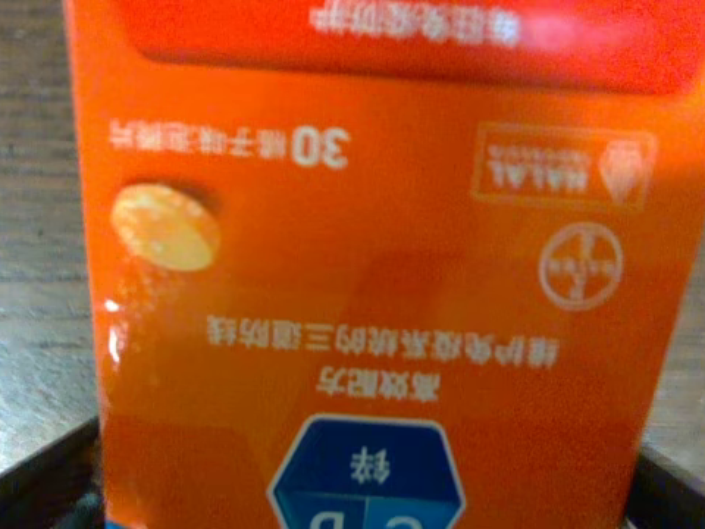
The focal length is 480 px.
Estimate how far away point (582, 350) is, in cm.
5.2
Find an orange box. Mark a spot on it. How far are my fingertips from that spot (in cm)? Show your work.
Where the fingertips would meet: pixel (319, 437), depth ≈ 9.5 cm
Orange box: pixel (401, 177), depth ≈ 4.8 cm
Ahead = object depth − fingertip depth = 4.8 − 9.5 = -4.7 cm
Right of the fingertips ≈ 0.8 cm
Down from the fingertips ≈ -4.3 cm
Distance = √(ahead² + right² + down²) = √((-4.7)² + 0.8² + (-4.3)²) = 6.4 cm
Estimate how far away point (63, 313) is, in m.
0.099
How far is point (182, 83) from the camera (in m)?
0.047
